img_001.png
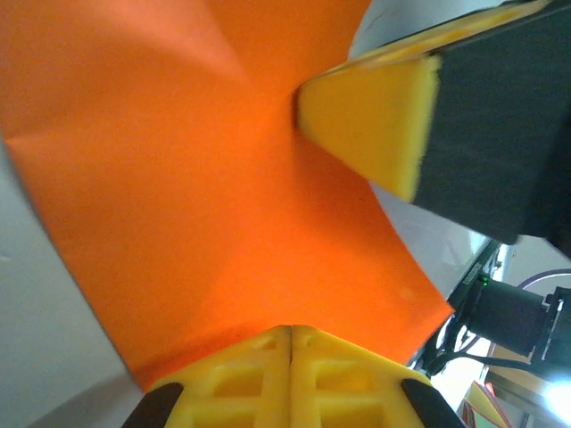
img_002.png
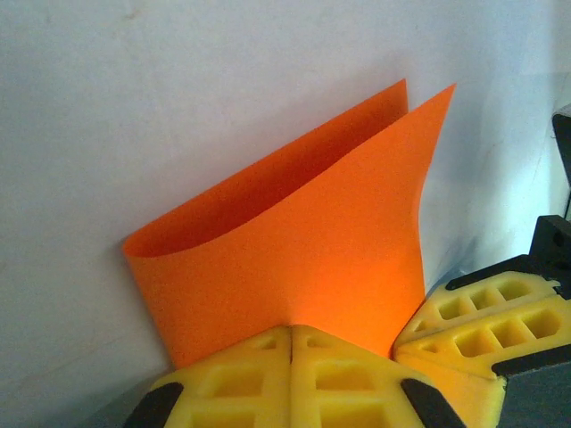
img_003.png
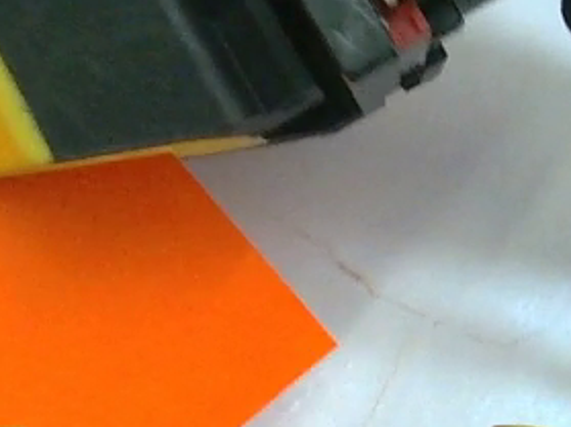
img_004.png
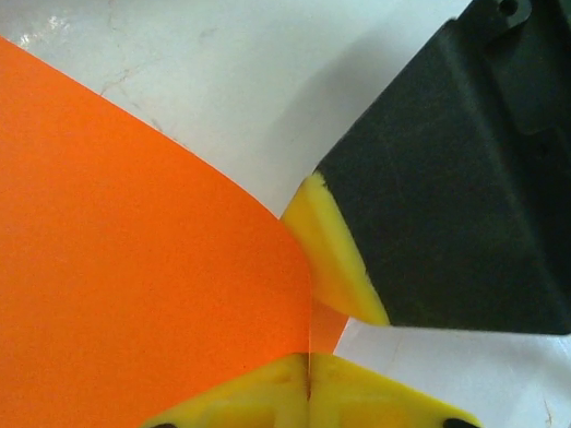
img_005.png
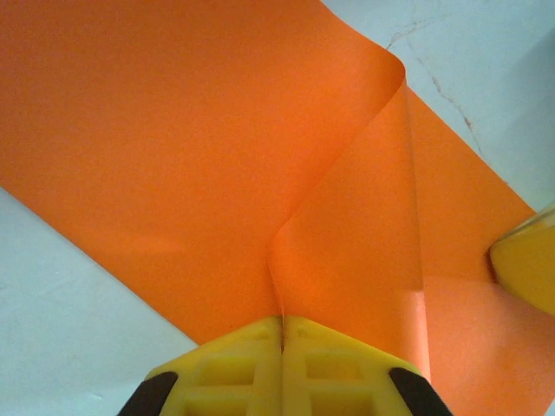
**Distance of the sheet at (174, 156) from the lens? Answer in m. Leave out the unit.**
0.093

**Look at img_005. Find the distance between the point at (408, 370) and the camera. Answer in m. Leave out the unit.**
0.063

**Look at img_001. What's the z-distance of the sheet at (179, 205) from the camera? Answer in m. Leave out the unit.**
0.083

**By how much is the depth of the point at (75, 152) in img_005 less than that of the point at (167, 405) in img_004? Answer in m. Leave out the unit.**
0.041

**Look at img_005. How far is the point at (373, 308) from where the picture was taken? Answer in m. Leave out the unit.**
0.096

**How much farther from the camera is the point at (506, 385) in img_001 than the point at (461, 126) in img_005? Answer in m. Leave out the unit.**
0.846

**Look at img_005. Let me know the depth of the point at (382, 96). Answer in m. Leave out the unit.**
0.104

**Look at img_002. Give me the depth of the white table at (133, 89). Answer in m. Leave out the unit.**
0.056

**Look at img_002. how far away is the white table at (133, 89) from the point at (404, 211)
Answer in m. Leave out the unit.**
0.095

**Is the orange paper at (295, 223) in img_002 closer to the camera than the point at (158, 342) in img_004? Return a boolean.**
true

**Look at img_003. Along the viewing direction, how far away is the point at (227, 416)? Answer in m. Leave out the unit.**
0.201

